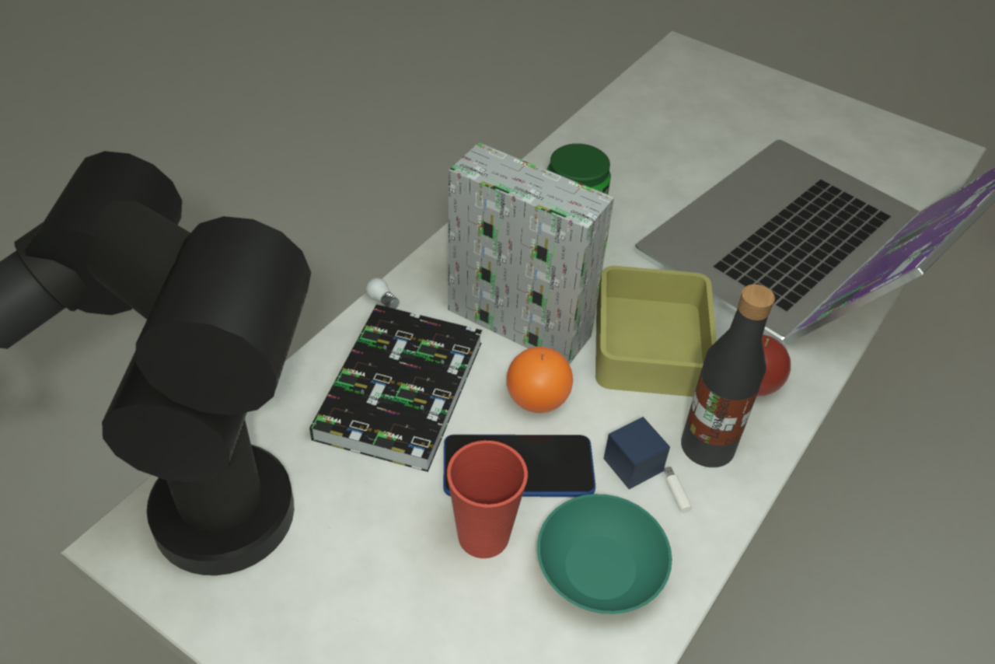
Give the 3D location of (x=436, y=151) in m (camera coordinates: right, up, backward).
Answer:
(-0.165, 0.490, -2.628)

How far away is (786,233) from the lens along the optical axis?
4.244 feet

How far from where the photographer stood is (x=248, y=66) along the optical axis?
9.422ft

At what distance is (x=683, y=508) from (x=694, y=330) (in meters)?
0.264

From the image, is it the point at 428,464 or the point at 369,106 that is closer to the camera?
the point at 428,464

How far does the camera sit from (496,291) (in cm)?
111.5

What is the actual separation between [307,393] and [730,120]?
803 millimetres

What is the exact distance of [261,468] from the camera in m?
0.977

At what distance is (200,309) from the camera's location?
2.267ft

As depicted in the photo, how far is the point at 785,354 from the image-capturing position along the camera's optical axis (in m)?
1.081

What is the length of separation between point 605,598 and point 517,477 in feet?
0.474

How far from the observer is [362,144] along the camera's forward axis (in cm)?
263.5

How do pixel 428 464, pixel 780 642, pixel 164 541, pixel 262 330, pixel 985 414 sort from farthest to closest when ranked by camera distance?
pixel 985 414 → pixel 780 642 → pixel 428 464 → pixel 164 541 → pixel 262 330

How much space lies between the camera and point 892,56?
306.5 centimetres

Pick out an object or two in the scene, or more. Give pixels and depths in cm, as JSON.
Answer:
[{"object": "block", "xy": [636, 452], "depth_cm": 99.6}, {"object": "bin", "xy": [653, 330], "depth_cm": 117.6}]

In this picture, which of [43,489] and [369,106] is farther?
[369,106]

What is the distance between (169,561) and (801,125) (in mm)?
1101

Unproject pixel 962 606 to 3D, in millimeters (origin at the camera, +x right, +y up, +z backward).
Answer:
(845, -499, -1761)
